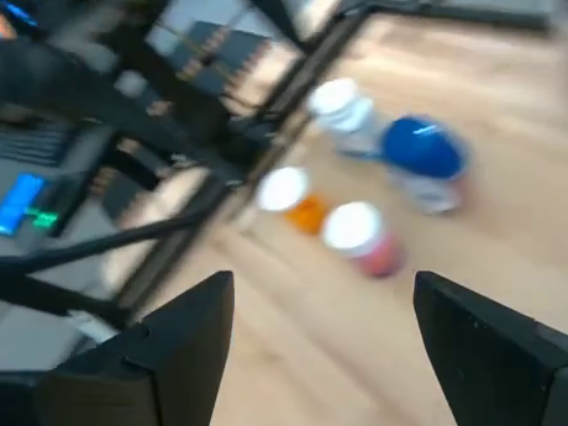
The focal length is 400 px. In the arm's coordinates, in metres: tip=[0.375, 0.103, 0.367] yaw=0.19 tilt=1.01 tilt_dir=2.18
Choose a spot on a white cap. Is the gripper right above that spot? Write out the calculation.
White cap: at (284, 188)
Going straight down, the gripper lands at: (510, 404)
Error right in the image ≈ -0.121 m
Error up in the image ≈ 0.170 m
Image right, in the arm's axes = (cos(yaw), sin(yaw)) = (cos(0.19), sin(0.19)) = (0.982, 0.189)
Image up, in the arm's axes = (-sin(yaw), cos(yaw)) = (-0.189, 0.982)
Move = error right × image right + error up × image up = -0.121 × (0.982, 0.189) + 0.170 × (-0.189, 0.982) = (-0.151, 0.144) m
New position = tip + move = (0.375, 0.103) + (-0.151, 0.144) = (0.224, 0.247) m
Length of the move = √((-0.151)² + 0.144²) = 0.209 m
Lined up (within 0.02 m)? 0.209 ≥ 0.02, so no
